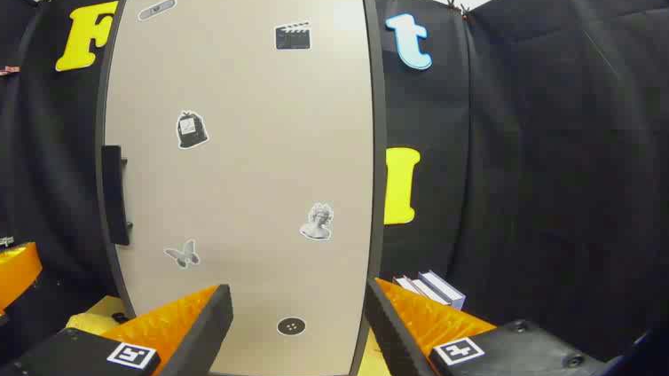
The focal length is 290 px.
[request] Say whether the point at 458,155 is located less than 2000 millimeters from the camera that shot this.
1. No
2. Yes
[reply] 2. Yes
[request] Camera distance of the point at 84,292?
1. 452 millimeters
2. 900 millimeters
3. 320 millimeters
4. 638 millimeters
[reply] 4. 638 millimeters
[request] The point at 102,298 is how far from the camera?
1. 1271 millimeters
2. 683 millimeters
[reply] 2. 683 millimeters
